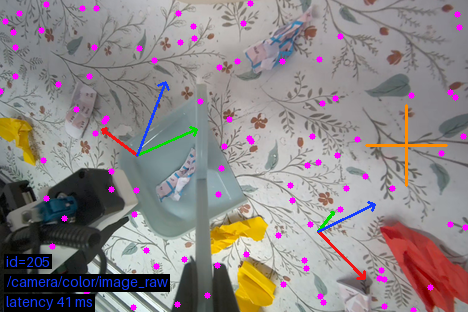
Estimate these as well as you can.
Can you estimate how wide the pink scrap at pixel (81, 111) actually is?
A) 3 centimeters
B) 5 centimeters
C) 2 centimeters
A)
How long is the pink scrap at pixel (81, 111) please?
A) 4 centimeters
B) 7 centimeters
B)
